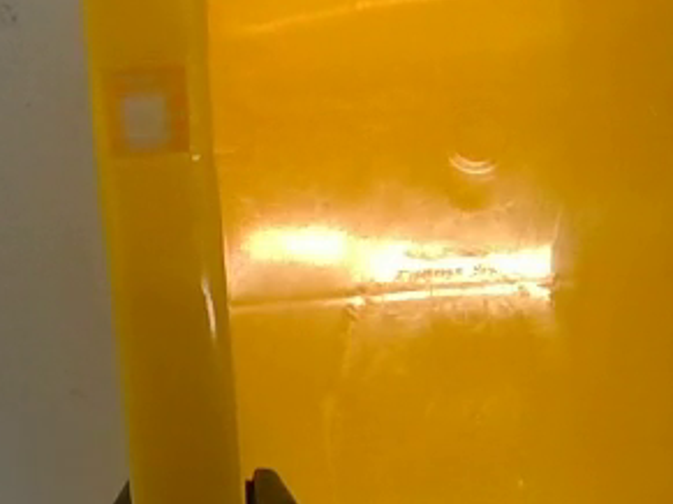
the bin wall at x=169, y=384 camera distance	8.3 cm
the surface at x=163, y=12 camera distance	8.1 cm
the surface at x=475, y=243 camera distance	18.5 cm
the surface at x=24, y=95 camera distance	15.4 cm
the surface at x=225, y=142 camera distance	16.4 cm
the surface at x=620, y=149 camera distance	18.8 cm
